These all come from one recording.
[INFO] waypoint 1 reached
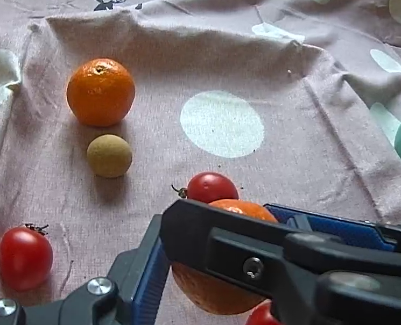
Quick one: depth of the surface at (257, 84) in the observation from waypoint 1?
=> 29.1 cm
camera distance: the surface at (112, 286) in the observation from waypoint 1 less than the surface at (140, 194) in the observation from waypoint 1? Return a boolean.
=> True
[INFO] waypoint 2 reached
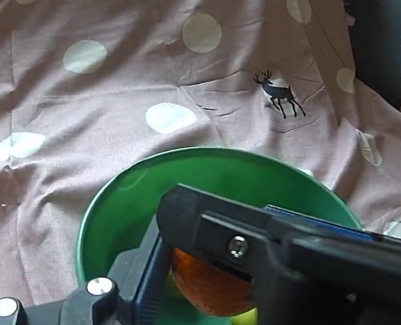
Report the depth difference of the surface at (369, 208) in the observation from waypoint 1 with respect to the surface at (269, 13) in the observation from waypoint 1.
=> -20.0 cm
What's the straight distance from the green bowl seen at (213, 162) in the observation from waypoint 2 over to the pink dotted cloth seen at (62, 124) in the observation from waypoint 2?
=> 21.6 cm
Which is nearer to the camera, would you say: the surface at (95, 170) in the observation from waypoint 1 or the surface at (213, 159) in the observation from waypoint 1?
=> The surface at (95, 170) in the observation from waypoint 1
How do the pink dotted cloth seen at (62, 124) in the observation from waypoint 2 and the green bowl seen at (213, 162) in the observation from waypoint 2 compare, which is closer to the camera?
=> The green bowl
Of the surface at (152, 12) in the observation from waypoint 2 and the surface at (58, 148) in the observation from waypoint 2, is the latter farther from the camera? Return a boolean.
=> False
